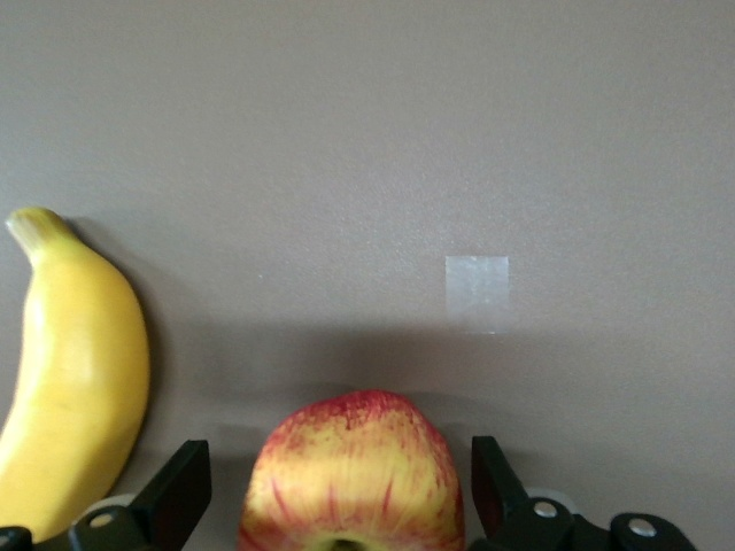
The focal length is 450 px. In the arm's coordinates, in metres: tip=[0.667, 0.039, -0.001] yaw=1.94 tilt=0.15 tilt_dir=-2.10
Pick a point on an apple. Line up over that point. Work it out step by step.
Apple: pixel (355, 482)
Going straight down, the gripper lands at: (343, 448)
Gap right in the image: about 0.010 m
Gap up in the image: about 0.007 m (measured in the arm's xy plane; from this camera angle, the point appears below the landing spot)
Image right, in the arm's axes = (cos(yaw), sin(yaw)) = (cos(1.94), sin(1.94)) = (-0.361, 0.933)
Image up, in the arm's axes = (-sin(yaw), cos(yaw)) = (-0.933, -0.361)
Move = gap right * image right + gap up * image up = 0.010 * (-0.361, 0.933) + 0.007 * (-0.933, -0.361) = (-0.010, 0.007) m
Target = tip + move = (0.667, 0.039) + (-0.010, 0.007) = (0.657, 0.046) m
Length of the move = sqrt((-0.010)^2 + 0.007^2) = 0.012 m
Lined up to begin with (within 0.02 m)? 0.012 < 0.02, so yes
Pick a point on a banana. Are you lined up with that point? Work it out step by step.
Banana: pixel (75, 378)
Going straight down, the gripper lands at: (343, 448)
Gap right in the image: about -0.089 m
Gap up in the image: about 0.029 m
Image right, in the arm's axes = (cos(yaw), sin(yaw)) = (cos(1.94), sin(1.94)) = (-0.361, 0.933)
Image up, in the arm's axes = (-sin(yaw), cos(yaw)) = (-0.933, -0.361)
Move = gap right * image right + gap up * image up = -0.089 * (-0.361, 0.933) + 0.029 * (-0.933, -0.361) = (0.005, -0.094) m
Target = tip + move = (0.667, 0.039) + (0.005, -0.094) = (0.672, -0.055) m
Length of the move = sqrt(0.005^2 + (-0.094)^2) = 0.094 m
Lined up (within 0.02 m)? 0.094 >= 0.02, so no
